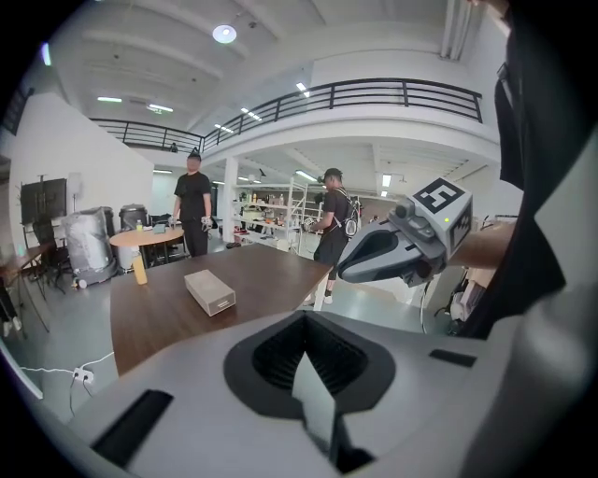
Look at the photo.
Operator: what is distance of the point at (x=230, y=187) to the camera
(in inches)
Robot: approximately 132.9 inches
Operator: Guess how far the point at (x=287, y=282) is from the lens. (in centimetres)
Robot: approximately 77.0 centimetres
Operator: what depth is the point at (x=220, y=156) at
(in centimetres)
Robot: approximately 350.1 centimetres
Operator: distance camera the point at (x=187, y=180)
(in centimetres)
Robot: approximately 151.3 centimetres
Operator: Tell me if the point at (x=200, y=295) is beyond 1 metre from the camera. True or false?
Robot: false
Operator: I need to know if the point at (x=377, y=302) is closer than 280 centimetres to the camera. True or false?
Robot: true
